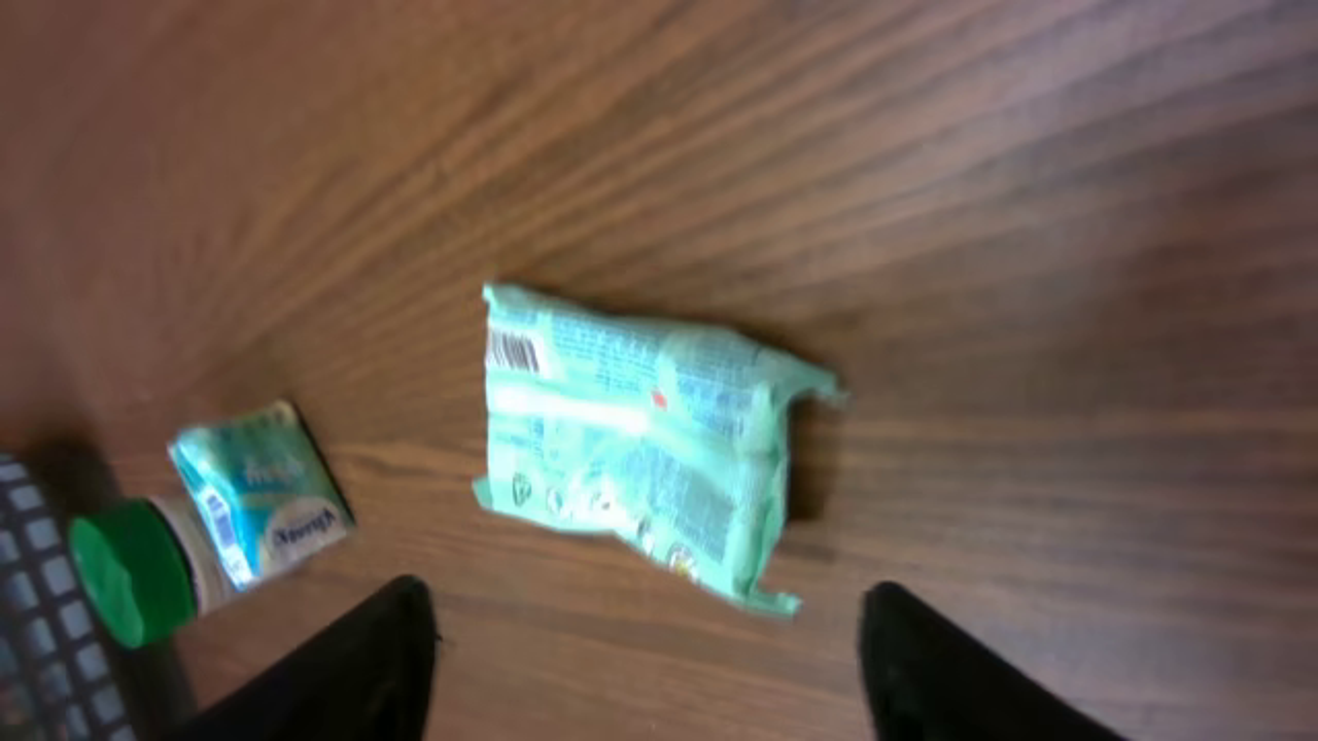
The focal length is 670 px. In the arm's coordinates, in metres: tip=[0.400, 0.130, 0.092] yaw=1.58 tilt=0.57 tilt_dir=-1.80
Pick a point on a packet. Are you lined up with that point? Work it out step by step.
Packet: pixel (633, 402)
Spot straight below the gripper: (853, 405)
Gap right in the image ≈ -0.055 m
Gap up in the image ≈ -0.003 m
Image right, in the arm's axes = (cos(yaw), sin(yaw)) = (cos(1.58), sin(1.58)) = (-0.009, 1.000)
Image up, in the arm's axes = (-sin(yaw), cos(yaw)) = (-1.000, -0.009)
Move = gap right × image right + gap up × image up = -0.055 × (-0.009, 1.000) + (-0.003) × (-1.000, -0.009) = (0.003, -0.055) m
New position = tip + move = (0.400, 0.130) + (0.003, -0.055) = (0.403, 0.075) m
Length of the move = √(0.003² + (-0.055)²) = 0.055 m
Lined up (within 0.02 m)? 0.055 ≥ 0.02, so no
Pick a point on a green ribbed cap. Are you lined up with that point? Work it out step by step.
Green ribbed cap: pixel (130, 565)
Spot straight below the gripper: (853, 405)
Gap right in the image ≈ -0.283 m
Gap up in the image ≈ -0.108 m
Image right, in the arm's axes = (cos(yaw), sin(yaw)) = (cos(1.58), sin(1.58)) = (-0.009, 1.000)
Image up, in the arm's axes = (-sin(yaw), cos(yaw)) = (-1.000, -0.009)
Move = gap right × image right + gap up × image up = -0.283 × (-0.009, 1.000) + (-0.108) × (-1.000, -0.009) = (0.111, -0.282) m
New position = tip + move = (0.400, 0.130) + (0.111, -0.282) = (0.511, -0.152) m
Length of the move = √(0.111² + (-0.282)²) = 0.303 m
Lined up (within 0.02 m)? 0.303 ≥ 0.02, so no
